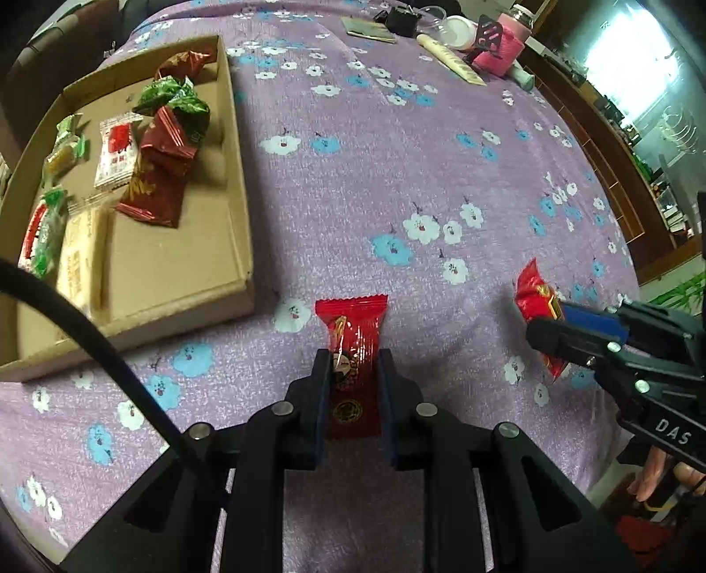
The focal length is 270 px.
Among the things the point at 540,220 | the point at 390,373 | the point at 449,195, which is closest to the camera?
the point at 390,373

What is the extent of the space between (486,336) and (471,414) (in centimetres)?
5.0

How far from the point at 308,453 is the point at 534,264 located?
5.35 inches

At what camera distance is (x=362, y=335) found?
122 mm

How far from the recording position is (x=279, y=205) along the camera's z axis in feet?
0.486

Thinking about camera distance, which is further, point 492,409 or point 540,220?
point 540,220

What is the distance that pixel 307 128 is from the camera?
0.575 feet

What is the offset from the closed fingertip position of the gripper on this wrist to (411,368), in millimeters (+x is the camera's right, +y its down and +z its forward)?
(32, 6, 4)

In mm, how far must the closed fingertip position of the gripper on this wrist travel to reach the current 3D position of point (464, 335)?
71

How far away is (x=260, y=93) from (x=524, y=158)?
0.292 m

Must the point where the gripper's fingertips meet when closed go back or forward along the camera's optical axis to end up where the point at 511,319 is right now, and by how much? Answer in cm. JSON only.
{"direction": "forward", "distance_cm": 3.2}

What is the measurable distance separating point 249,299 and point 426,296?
0.097 m

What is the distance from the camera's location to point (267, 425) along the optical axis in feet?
0.230

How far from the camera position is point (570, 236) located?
0.221m

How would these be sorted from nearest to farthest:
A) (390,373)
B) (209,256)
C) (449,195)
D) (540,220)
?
(390,373)
(209,256)
(449,195)
(540,220)

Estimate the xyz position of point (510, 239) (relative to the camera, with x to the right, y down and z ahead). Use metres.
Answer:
(0.129, -0.041, 0.188)

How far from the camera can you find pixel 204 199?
135mm

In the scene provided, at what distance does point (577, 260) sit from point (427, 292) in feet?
0.678

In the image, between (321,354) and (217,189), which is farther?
(217,189)

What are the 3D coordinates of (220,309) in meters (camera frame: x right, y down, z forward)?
(-0.051, 0.007, 0.098)

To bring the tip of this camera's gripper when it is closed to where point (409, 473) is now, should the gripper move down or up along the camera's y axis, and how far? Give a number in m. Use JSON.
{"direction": "down", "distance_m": 0.060}

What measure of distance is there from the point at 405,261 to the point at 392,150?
0.312ft

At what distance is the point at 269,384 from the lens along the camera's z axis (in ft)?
0.379

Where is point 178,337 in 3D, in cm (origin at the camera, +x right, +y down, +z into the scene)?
(-8.3, 2.3, 11.1)

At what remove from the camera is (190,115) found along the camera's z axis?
0.378 feet

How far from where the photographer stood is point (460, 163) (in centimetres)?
20.4

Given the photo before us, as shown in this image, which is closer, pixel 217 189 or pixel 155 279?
pixel 155 279
